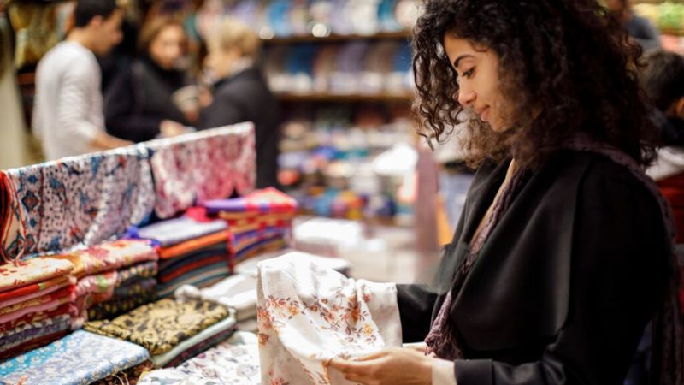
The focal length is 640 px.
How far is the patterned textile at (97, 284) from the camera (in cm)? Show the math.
Edge pixels: (76, 284), (117, 282)
True size ≈ 11.1 cm
Size in pixels = √((117 − 76)² + (284 − 282)²) = 41 px
Distance = focal length × true size / size in pixels = 640 × 11.1 / 41 = 173.3 cm
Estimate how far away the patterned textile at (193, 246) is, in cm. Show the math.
Edge pixels: (158, 255), (229, 235)
True size ≈ 23.8 cm
Size in pixels = √((229 − 158)² + (255 − 235)²) = 74 px
Distance = focal length × true size / size in pixels = 640 × 23.8 / 74 = 205.8 cm
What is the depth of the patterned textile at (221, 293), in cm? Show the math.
Edge pixels: (174, 296), (256, 280)
True size ≈ 26.4 cm
Size in pixels = √((256 − 174)² + (296 − 280)²) = 84 px
Distance = focal length × true size / size in pixels = 640 × 26.4 / 84 = 201.1 cm
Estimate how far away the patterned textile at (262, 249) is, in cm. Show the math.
Edge pixels: (231, 258), (285, 240)
True size ≈ 21.3 cm
Size in pixels = √((285 − 231)² + (258 − 240)²) = 57 px
Distance = focal length × true size / size in pixels = 640 × 21.3 / 57 = 239.2 cm
